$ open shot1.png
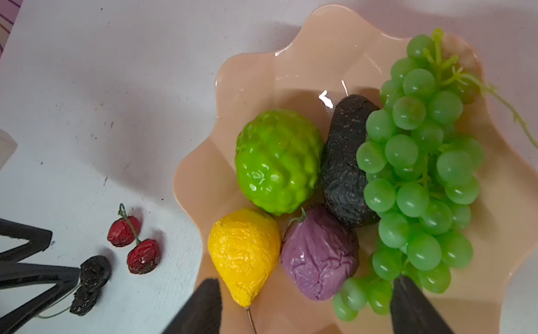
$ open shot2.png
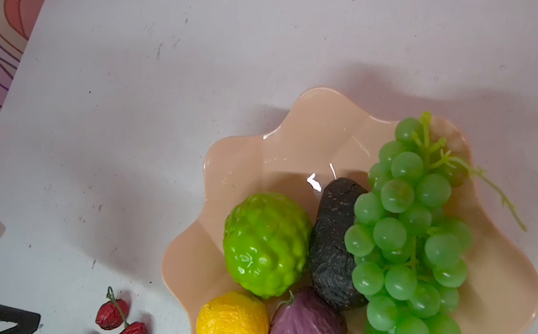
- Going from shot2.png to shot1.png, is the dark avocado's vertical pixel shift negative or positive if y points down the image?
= negative
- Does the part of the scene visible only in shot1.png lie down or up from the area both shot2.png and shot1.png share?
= down
